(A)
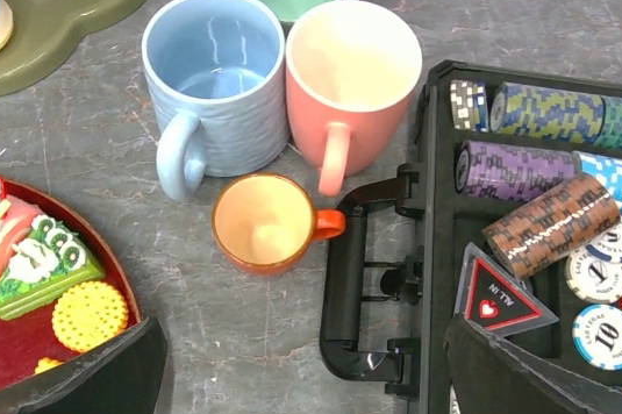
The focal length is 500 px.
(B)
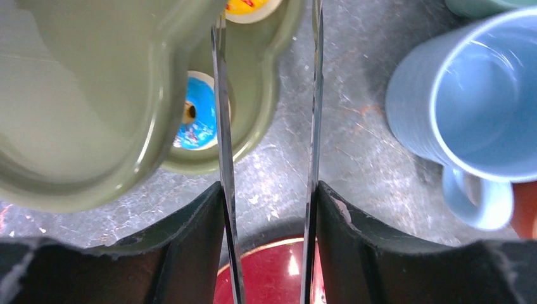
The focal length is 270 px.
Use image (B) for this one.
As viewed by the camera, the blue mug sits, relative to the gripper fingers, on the right.
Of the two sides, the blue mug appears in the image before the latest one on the left.
